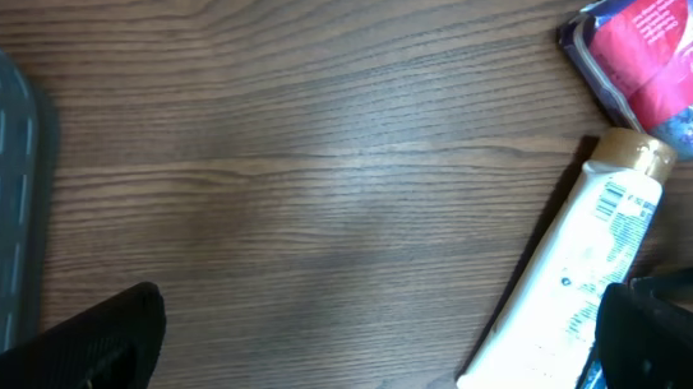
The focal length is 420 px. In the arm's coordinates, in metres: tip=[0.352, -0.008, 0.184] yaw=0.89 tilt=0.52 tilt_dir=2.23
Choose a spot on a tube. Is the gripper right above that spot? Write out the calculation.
Tube: pixel (534, 351)
Going straight down, the gripper lands at: (334, 222)
Offset right in the picture ≈ 0.135 m
Offset up in the picture ≈ -0.085 m
Picture right, in the arm's axes = (cos(yaw), sin(yaw)) = (cos(0.89), sin(0.89)) = (0.629, 0.777)
Picture up, in the arm's axes = (-sin(yaw), cos(yaw)) = (-0.777, 0.629)
Move = offset right × picture right + offset up × picture up = 0.135 × (0.629, 0.777) + (-0.085) × (-0.777, 0.629) = (0.151, 0.051) m
New position = tip + move = (0.352, -0.008) + (0.151, 0.051) = (0.503, 0.043) m
Distance to move = √(0.151² + 0.051²) = 0.159 m
Lined up (within 0.02 m)? 0.159 ≥ 0.02, so no
